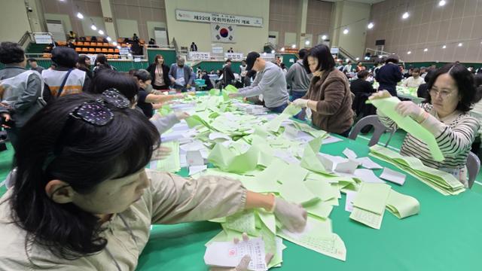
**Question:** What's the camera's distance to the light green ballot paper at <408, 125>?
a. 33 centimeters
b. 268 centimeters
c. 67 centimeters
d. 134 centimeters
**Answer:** d. 134 centimeters

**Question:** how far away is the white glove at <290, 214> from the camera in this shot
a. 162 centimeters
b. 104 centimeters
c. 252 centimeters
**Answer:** b. 104 centimeters

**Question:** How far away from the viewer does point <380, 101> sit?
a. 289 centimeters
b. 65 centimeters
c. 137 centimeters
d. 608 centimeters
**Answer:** c. 137 centimeters

